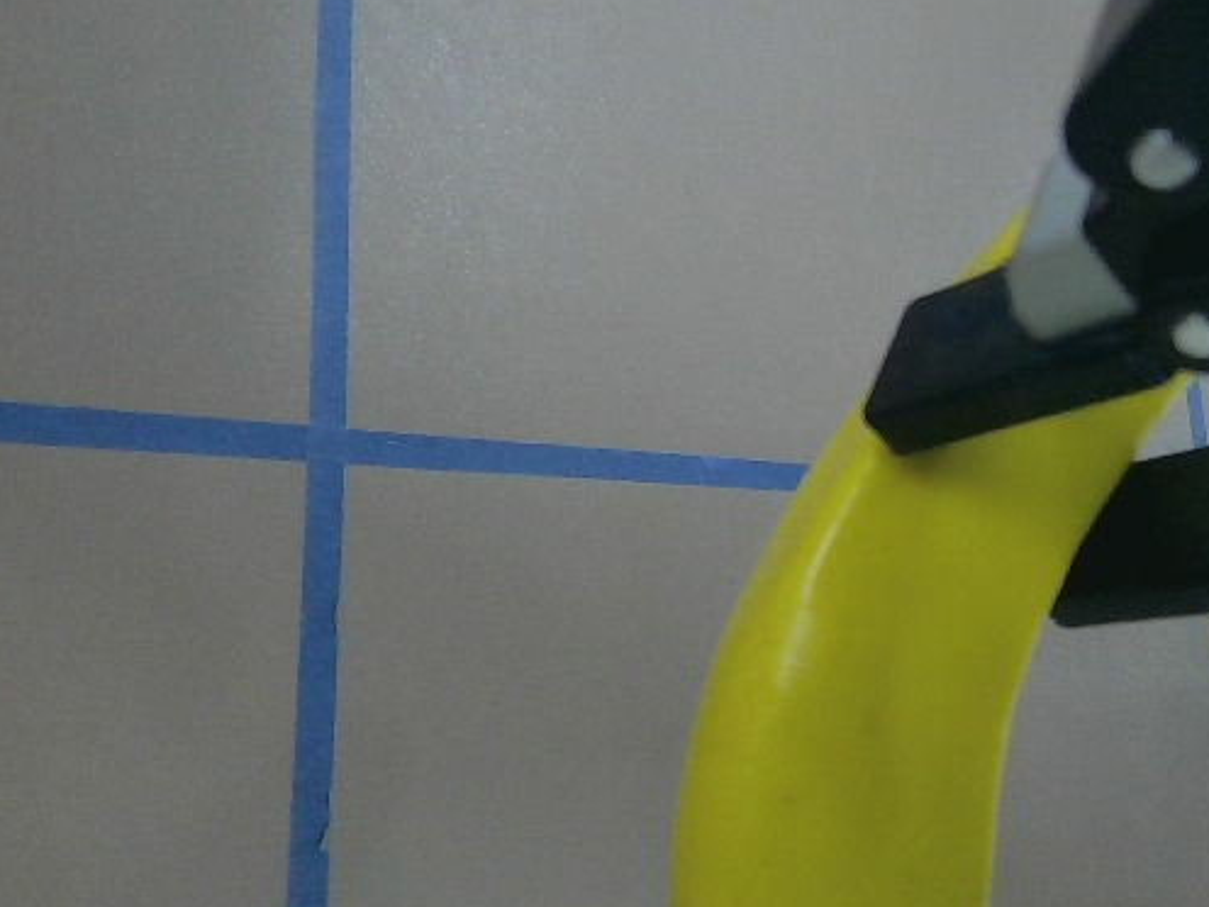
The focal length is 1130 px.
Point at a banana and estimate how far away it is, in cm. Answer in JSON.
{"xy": [842, 788], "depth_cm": 13.2}
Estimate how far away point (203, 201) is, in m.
0.307
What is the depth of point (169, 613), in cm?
28.2
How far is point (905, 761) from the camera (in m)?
0.137
